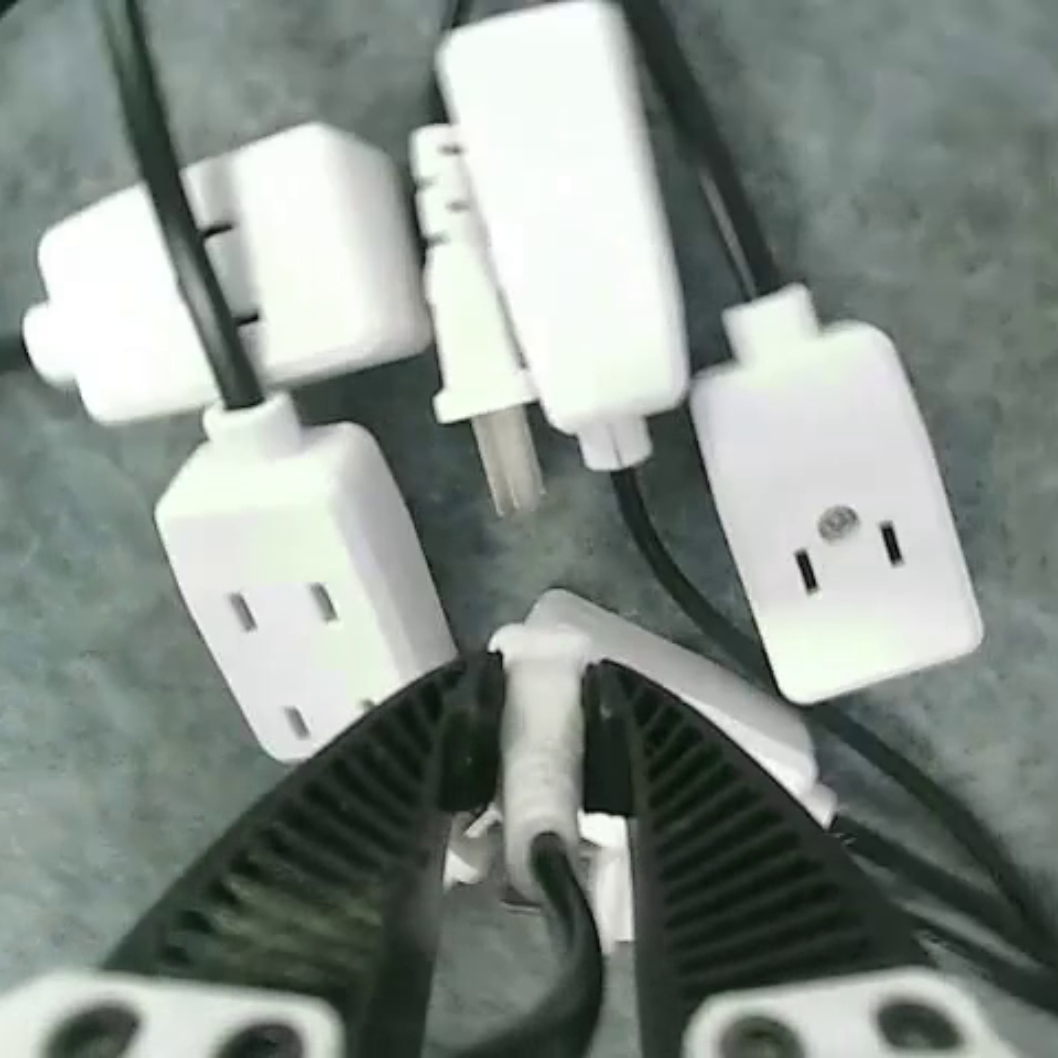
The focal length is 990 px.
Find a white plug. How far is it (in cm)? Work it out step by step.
Pixel: (536, 82)
Endpoints: (492, 259), (665, 215)
Size in pixels = √((665 − 492)² + (259 − 215)²) = 179 px
Real size ≈ 2.2 cm
Depth = focal length × real size ÷ size in pixels = 990 × 2.2 ÷ 179 = 12.2 cm
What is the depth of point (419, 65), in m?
0.139
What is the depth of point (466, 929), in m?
0.177
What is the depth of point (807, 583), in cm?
13.9
